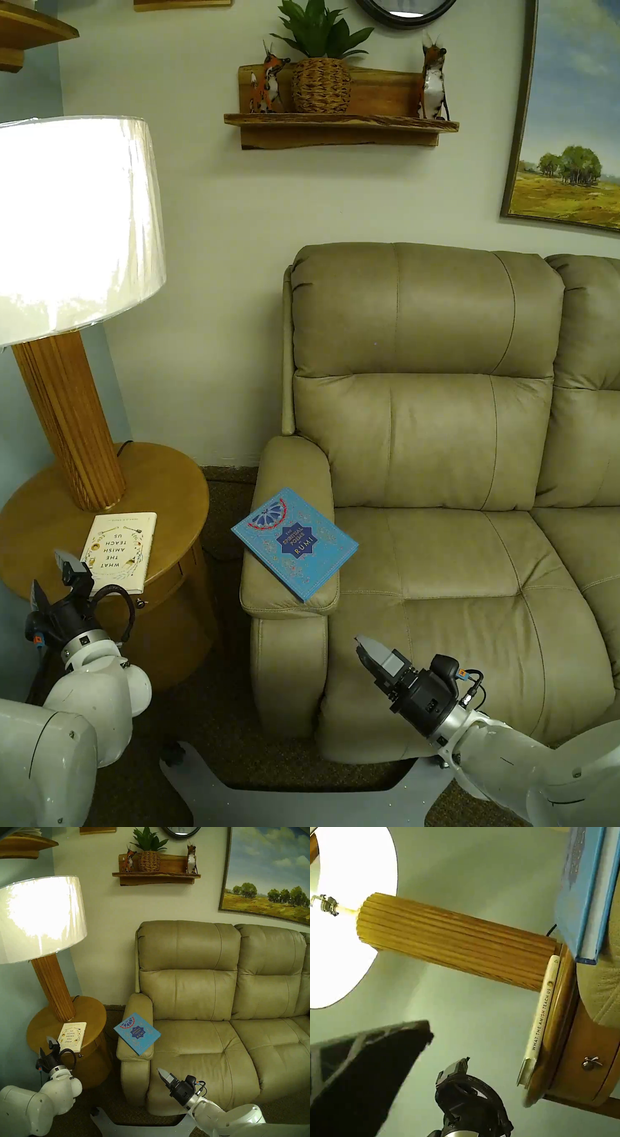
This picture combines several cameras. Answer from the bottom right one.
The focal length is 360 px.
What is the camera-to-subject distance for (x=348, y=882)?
1.028 m

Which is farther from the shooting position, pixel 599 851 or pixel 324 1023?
pixel 324 1023

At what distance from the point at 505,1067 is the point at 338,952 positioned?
1.830ft

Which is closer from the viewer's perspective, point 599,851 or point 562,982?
point 599,851

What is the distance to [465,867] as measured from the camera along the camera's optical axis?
4.332 ft

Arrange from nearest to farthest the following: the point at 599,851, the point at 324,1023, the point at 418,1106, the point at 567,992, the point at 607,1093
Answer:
the point at 599,851, the point at 567,992, the point at 607,1093, the point at 418,1106, the point at 324,1023

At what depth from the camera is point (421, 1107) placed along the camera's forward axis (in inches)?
39.22

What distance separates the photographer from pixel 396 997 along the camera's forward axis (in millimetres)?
1122

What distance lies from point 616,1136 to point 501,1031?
428 mm

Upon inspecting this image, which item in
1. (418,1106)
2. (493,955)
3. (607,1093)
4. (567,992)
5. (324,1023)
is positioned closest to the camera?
(567,992)

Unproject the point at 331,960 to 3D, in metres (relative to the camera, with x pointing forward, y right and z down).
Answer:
(1.018, -0.365, -0.057)

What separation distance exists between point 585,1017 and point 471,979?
64.6 centimetres

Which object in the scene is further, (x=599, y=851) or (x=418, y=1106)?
(x=418, y=1106)

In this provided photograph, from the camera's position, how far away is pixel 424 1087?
3.333 ft

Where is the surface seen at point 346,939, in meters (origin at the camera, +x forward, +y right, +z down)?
(1.046, -0.337, -0.117)

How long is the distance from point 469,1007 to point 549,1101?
1.156 ft

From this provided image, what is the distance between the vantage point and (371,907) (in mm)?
771

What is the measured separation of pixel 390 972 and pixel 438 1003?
0.185m

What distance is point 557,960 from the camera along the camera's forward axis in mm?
604

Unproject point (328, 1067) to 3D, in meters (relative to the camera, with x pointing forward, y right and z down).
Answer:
(0.085, -0.031, 0.019)

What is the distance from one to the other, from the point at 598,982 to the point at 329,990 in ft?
2.623

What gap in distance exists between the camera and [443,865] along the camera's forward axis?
4.372 ft

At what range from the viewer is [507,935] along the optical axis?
72.7 centimetres
